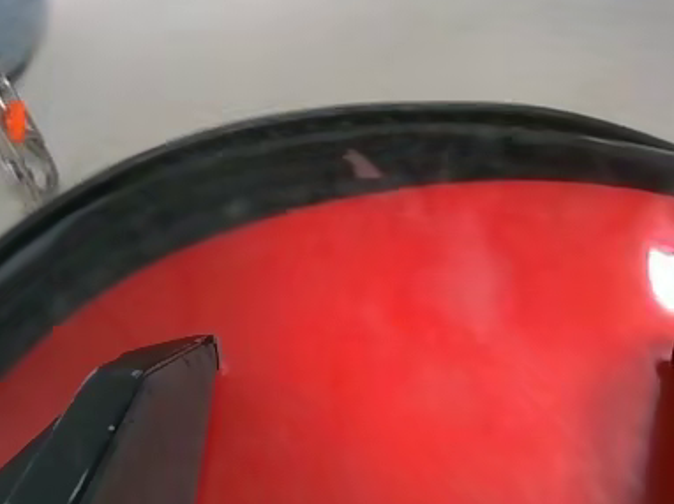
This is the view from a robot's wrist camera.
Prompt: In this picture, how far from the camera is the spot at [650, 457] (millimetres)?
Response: I'd say 93 mm.

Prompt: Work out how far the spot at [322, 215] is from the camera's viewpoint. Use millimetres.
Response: Looks like 121 mm.

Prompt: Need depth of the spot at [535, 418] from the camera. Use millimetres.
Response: Close to 98 mm.

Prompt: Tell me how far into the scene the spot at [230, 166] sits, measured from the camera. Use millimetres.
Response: That's 124 mm.

